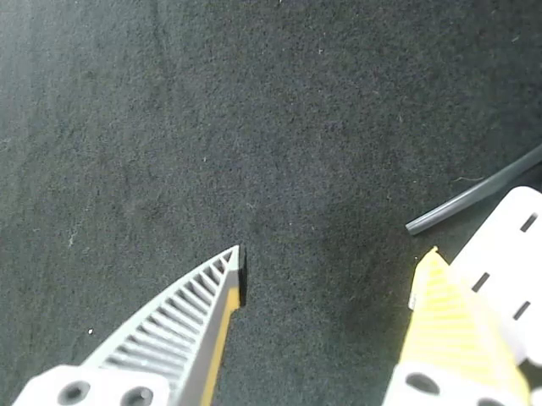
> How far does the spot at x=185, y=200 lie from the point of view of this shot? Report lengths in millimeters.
187
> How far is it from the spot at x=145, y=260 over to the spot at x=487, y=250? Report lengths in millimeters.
146
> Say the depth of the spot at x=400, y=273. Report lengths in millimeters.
141
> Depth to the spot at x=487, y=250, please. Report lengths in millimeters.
118
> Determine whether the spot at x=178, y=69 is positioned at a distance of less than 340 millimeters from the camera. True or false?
True
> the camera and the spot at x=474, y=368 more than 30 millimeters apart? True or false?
True
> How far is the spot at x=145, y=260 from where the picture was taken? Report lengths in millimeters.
190
